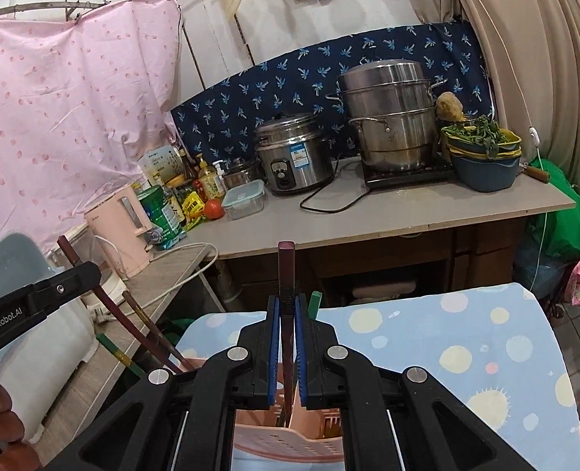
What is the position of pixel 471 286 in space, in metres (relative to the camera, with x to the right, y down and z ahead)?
(0.622, 0.172, 0.700)

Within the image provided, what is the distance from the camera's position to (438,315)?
0.34 meters

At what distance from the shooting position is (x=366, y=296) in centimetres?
105.4

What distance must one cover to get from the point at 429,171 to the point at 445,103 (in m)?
0.26

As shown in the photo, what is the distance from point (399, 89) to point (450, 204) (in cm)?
32.8

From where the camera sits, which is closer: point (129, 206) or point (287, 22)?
point (129, 206)

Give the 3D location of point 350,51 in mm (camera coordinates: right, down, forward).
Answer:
(239, -729, 796)

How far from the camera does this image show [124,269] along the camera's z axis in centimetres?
63.6

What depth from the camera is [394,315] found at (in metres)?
0.37

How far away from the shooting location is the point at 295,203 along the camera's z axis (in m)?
0.82

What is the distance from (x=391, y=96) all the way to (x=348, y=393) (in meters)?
0.70

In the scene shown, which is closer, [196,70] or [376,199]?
[376,199]

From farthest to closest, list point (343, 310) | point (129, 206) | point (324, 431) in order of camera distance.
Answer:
point (129, 206)
point (343, 310)
point (324, 431)

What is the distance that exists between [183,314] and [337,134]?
0.93m

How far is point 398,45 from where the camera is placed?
0.74 m

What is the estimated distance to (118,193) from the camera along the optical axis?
1.984 ft

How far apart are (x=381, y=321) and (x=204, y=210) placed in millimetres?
758

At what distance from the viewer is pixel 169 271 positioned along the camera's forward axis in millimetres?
615

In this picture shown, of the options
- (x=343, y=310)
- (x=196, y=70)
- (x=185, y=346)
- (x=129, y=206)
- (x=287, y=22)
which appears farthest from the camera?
(x=196, y=70)

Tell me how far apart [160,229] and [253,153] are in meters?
0.61

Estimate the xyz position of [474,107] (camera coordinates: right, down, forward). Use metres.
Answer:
(0.705, -0.494, 0.695)

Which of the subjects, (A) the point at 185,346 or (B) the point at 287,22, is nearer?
(A) the point at 185,346

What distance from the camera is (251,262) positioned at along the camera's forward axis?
2.680ft
